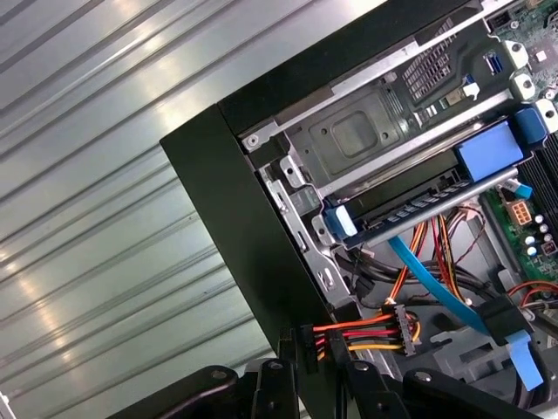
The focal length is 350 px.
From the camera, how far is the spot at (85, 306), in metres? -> Looks like 0.382 m.
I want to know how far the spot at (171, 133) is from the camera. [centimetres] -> 17.3 cm or so.
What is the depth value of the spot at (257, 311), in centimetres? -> About 17.8 cm.
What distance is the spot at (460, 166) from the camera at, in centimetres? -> About 17.7 cm.
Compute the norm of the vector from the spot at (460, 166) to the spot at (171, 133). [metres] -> Estimated: 0.149 m.
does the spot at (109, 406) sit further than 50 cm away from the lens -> no
